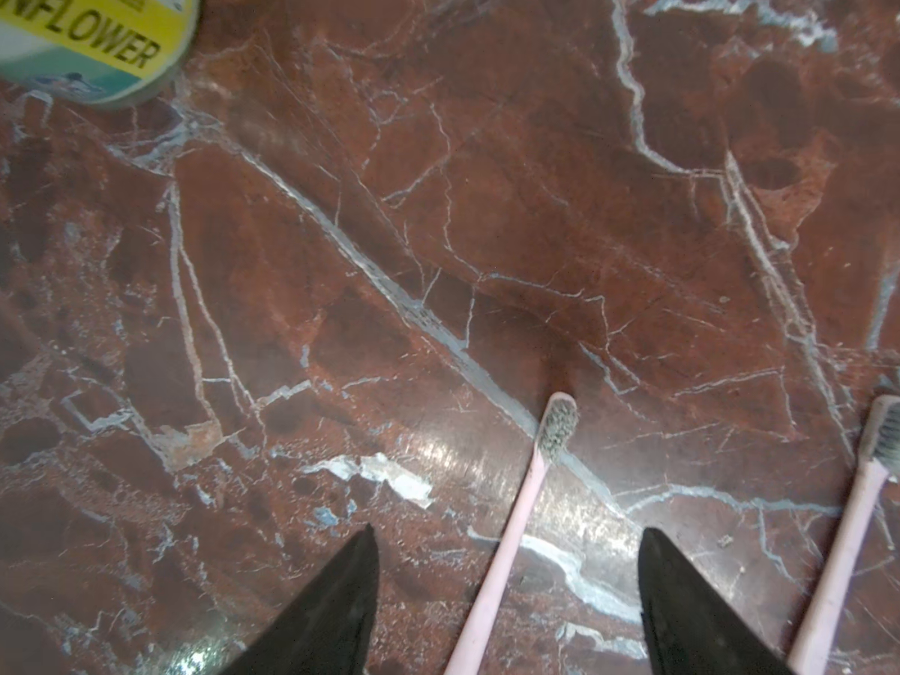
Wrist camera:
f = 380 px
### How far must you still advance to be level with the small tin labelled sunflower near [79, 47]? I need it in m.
around 0.074 m

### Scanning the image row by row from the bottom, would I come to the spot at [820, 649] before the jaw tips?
yes

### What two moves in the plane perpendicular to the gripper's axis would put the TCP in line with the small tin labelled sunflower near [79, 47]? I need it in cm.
left by 12.6 cm, up by 10.9 cm

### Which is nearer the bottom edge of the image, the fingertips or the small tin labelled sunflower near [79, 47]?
the fingertips

